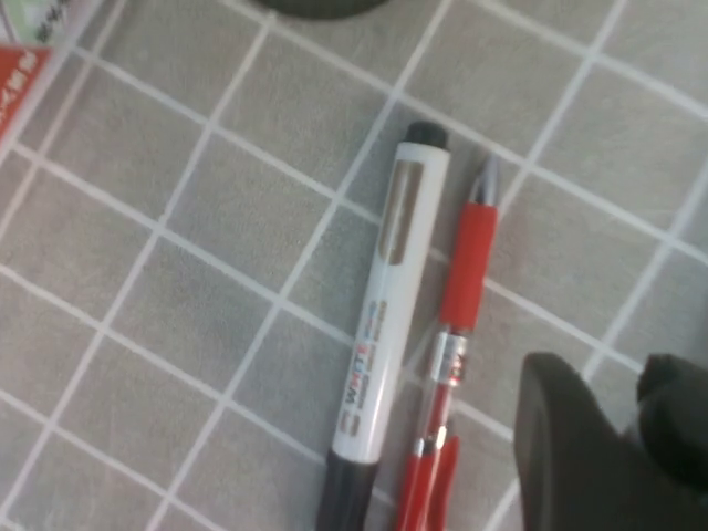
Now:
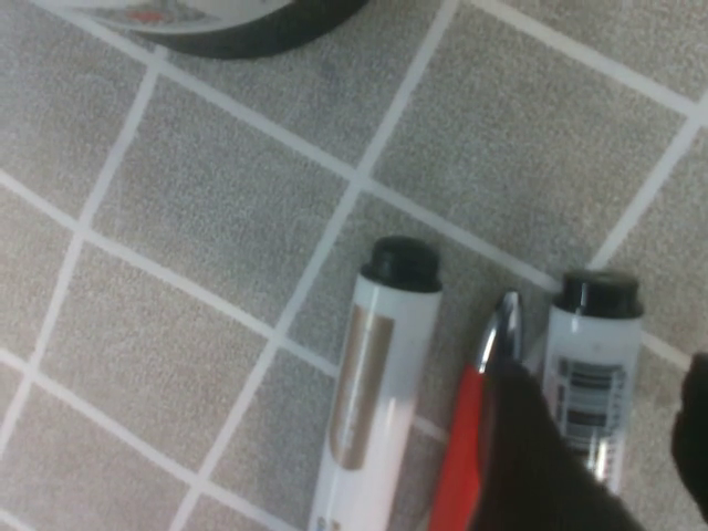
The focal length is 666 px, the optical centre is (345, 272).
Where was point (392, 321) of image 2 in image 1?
[422, 165]
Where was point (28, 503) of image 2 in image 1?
[141, 335]
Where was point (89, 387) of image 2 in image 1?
[201, 241]
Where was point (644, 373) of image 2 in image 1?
[568, 209]
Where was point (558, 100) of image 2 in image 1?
[513, 46]
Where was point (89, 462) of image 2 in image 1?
[194, 298]
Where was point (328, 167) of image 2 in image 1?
[376, 87]
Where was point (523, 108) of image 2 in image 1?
[494, 51]
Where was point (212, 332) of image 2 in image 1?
[294, 197]
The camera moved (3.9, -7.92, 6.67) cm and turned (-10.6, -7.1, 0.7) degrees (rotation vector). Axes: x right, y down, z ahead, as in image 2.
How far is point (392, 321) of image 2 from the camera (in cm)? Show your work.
Match in image 1: (422, 165)
Lens distortion: small
Corrected for the turn = (422, 165) rotated by (10.6, 7.1, -0.7) degrees = (511, 27)
Parallax in y = 27 - 321 = -294 px
Pixels from centre = 27 - 272 = -245 px
Depth = (focal length * move down - pixels from centre * move ahead) / parallax = (666 * (-7.92) - (-245) * 6.67) / (-294) = (-5274.72 - (-1634.15)) / (-294) = -3640.57 / (-294) = 12.4 cm
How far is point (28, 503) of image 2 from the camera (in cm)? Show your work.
Match in image 1: (141, 335)
Lens distortion: small
Corrected for the turn = (141, 335) rotated by (10.6, 7.1, -0.7) degrees = (229, 213)
Parallax in y = 213 - 503 = -290 px
Pixels from centre = 213 - 272 = -59 px
Depth = (focal length * move down - pixels from centre * move ahead) / parallax = (666 * (-7.92) - (-59) * 6.67) / (-290) = (-5274.72 - (-393.53)) / (-290) = -4881.19 / (-290) = 16.8 cm
